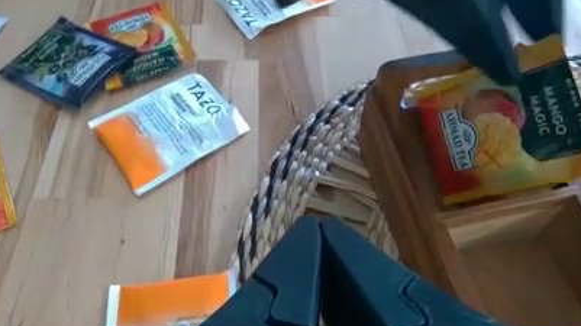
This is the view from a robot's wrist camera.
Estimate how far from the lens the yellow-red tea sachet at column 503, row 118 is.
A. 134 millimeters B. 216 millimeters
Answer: B
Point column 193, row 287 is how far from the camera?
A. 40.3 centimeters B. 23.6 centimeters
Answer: B
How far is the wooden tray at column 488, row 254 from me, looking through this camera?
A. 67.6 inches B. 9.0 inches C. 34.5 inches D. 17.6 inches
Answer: B
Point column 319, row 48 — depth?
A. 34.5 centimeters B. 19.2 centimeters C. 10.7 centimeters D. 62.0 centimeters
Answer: A
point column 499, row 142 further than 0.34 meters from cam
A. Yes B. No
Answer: B
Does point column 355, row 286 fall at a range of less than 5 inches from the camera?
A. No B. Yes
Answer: B
